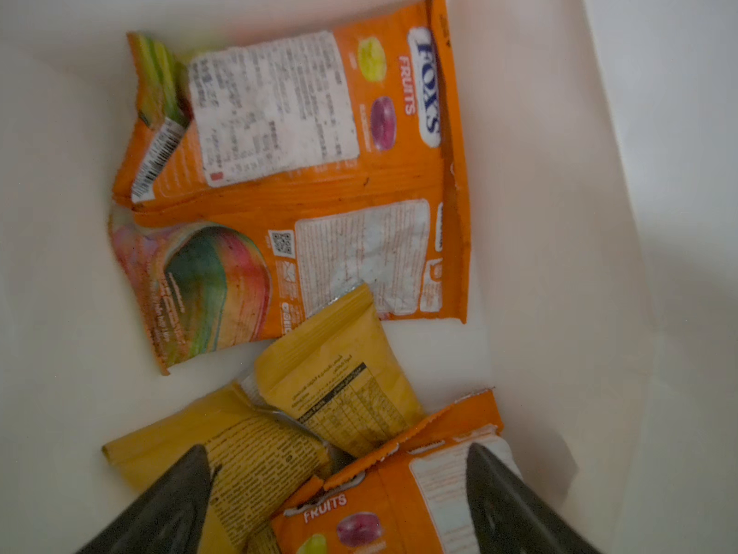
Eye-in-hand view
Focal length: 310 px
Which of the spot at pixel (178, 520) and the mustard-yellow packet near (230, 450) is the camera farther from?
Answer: mustard-yellow packet near (230, 450)
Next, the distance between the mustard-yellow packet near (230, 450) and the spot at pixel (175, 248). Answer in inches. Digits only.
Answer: 3.7
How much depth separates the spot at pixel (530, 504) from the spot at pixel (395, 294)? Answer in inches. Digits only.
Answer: 3.0
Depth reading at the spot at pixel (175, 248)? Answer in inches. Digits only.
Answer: 5.0
